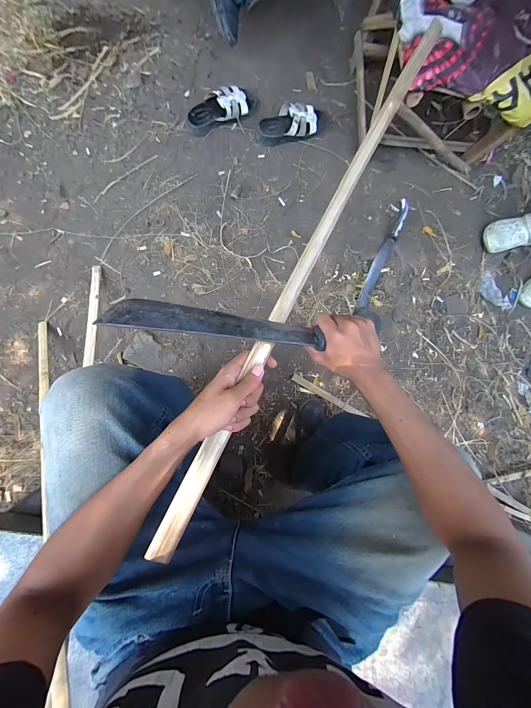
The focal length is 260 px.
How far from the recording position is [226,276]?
89.3 cm

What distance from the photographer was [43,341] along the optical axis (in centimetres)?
77.5

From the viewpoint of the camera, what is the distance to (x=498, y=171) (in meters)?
1.031

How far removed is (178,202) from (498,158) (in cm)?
126.5

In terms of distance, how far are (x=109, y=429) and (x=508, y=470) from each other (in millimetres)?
1278

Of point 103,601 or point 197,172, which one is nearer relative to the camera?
point 103,601

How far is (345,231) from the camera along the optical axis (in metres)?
0.923

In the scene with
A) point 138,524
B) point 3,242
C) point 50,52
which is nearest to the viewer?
point 138,524

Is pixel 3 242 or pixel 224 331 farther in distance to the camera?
pixel 3 242

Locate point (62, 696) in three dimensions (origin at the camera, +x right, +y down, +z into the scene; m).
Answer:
(-0.299, 0.505, 0.383)

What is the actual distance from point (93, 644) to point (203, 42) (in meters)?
1.662

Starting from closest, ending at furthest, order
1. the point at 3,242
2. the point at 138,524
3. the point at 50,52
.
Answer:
the point at 138,524
the point at 3,242
the point at 50,52

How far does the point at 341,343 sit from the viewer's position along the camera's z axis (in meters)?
0.352

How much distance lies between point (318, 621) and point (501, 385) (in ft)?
3.526

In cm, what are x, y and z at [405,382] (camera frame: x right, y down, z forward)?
(49.2, 9.9, 91.1)

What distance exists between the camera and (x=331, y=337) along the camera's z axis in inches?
13.93

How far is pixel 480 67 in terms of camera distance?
71.9 centimetres

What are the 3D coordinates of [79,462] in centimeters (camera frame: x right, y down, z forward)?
(-23.6, 13.8, 33.0)

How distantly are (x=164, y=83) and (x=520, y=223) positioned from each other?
1380 millimetres

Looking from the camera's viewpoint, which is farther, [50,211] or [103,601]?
[50,211]

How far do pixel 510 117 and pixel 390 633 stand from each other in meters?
1.391

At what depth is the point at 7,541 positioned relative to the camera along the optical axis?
48.2 cm

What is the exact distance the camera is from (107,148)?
0.931 meters
